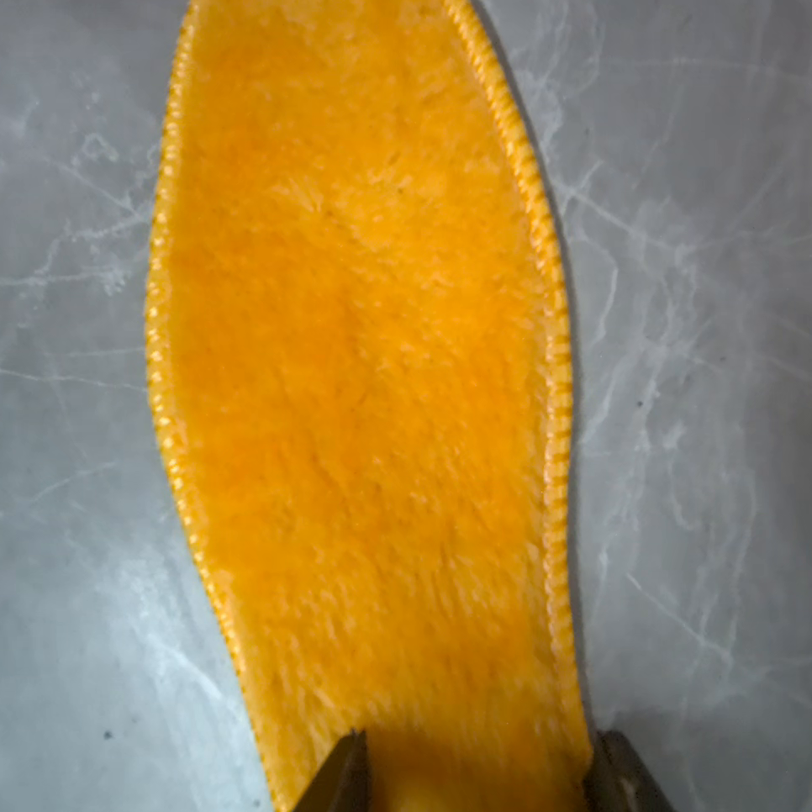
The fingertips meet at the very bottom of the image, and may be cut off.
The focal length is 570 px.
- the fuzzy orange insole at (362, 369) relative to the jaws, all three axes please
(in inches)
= 0.9 left, 2.1 up, 1.5 forward
